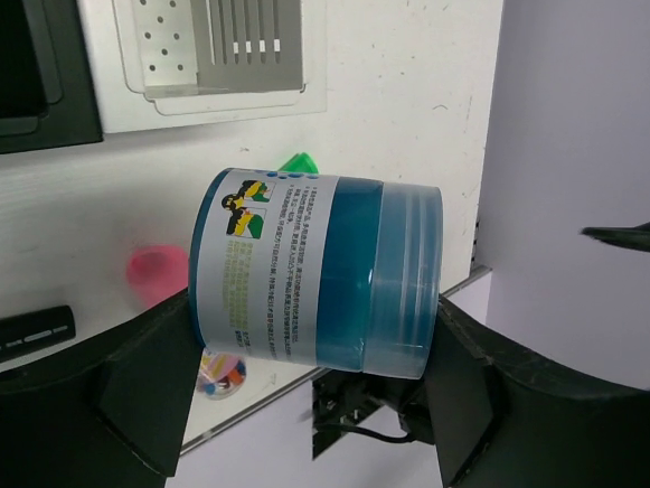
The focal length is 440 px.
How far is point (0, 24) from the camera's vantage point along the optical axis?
0.136 metres

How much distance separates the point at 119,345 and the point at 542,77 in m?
0.634

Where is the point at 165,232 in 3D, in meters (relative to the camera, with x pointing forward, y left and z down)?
(0.318, 0.116, -0.008)

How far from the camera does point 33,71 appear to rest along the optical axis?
13.8cm

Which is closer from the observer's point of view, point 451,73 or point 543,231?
point 451,73

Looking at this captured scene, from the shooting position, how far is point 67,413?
7.0 centimetres

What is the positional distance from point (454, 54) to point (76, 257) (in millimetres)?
437

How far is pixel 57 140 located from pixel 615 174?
614 millimetres

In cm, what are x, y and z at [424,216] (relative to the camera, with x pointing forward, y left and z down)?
(12.4, -2.8, -0.8)

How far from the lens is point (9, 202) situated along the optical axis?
0.815 ft

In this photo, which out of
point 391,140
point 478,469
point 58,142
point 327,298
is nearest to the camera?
point 478,469

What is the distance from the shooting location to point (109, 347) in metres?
0.092

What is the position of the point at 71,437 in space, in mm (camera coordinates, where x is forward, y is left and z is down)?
(72, 42, 32)

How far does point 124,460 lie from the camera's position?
0.090m

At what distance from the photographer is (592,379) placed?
0.239ft

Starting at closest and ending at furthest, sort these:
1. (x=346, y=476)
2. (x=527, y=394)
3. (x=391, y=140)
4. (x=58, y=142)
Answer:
(x=527, y=394), (x=58, y=142), (x=391, y=140), (x=346, y=476)

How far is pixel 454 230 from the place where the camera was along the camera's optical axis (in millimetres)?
612

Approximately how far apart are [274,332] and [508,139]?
2.006 feet

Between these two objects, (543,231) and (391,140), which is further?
(543,231)

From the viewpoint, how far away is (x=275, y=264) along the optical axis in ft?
0.390

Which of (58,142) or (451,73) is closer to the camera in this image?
(58,142)

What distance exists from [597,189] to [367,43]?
38.0cm

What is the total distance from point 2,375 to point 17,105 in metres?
0.108
